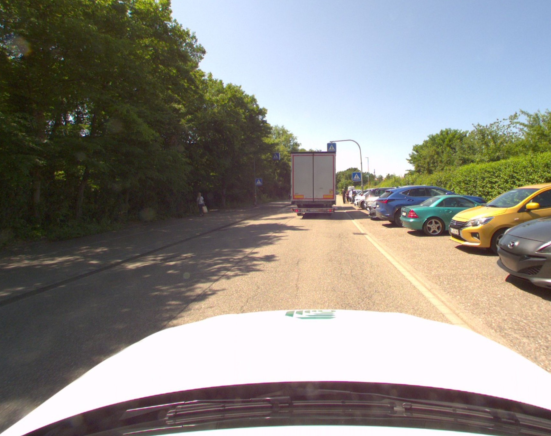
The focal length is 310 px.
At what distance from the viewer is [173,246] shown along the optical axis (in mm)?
10397

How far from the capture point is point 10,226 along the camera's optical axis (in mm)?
11431

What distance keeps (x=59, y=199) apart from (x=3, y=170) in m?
3.67

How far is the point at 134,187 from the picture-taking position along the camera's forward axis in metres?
16.2

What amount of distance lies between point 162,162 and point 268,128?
16080 mm

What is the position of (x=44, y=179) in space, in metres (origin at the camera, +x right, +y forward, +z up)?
(-8.84, 13.02, 1.52)

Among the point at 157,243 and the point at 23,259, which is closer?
the point at 23,259

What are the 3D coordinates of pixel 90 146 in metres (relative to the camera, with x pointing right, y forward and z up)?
(-6.63, 11.93, 2.62)

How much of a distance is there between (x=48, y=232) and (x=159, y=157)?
624 cm

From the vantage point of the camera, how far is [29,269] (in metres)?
7.42

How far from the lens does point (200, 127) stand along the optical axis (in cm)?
2249

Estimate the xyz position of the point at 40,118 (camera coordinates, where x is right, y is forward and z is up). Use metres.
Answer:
(-8.72, 12.39, 3.73)

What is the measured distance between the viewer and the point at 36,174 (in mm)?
12582

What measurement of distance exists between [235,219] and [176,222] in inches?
136

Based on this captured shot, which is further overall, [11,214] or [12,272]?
[11,214]

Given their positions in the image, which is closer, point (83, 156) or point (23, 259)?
point (23, 259)

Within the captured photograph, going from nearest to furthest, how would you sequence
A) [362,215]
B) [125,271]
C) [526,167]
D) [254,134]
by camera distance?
1. [125,271]
2. [526,167]
3. [362,215]
4. [254,134]

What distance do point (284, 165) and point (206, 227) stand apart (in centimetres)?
4956

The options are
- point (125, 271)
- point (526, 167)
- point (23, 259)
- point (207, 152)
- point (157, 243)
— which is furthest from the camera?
point (207, 152)

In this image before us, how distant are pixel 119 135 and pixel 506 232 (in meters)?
16.7

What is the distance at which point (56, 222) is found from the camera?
13086mm

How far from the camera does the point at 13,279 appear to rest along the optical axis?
21.7 feet

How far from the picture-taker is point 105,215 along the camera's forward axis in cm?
1486
